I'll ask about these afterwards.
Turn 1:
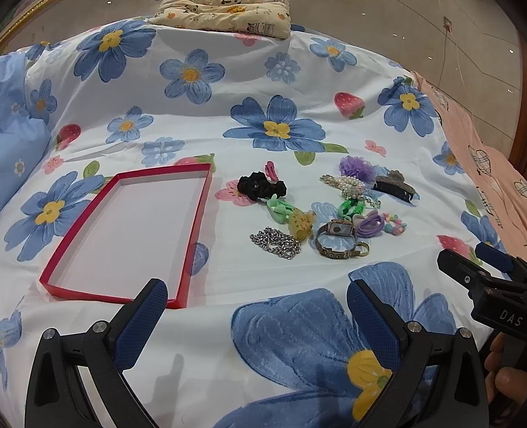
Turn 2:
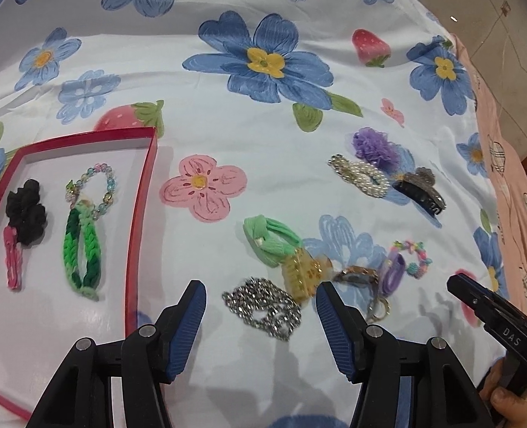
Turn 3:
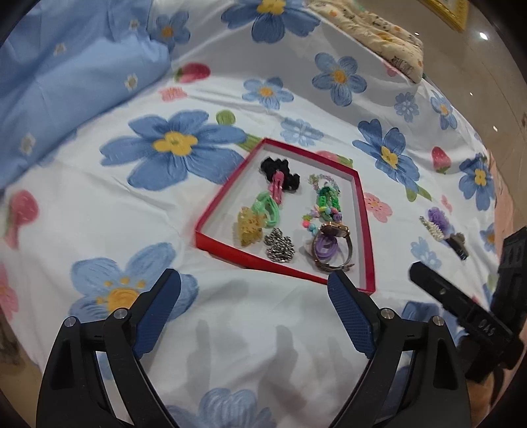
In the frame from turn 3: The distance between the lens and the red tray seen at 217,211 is 25.9 cm.
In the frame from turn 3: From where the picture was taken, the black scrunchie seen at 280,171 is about 34.0 cm away.
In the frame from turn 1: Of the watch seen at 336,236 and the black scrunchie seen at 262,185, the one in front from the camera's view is the watch.
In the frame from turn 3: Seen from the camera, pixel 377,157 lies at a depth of 49.6 cm.
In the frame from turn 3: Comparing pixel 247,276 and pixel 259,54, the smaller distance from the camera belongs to pixel 247,276.
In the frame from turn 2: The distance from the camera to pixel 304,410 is 12.7 cm.
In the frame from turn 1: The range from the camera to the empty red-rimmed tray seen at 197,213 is 26.8 cm.
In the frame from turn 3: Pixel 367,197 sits 37.1 cm from the camera.
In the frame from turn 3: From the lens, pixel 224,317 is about 13.7 cm away.
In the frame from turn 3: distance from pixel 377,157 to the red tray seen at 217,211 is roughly 49.6 cm
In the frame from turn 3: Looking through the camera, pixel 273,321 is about 14.5 cm away.
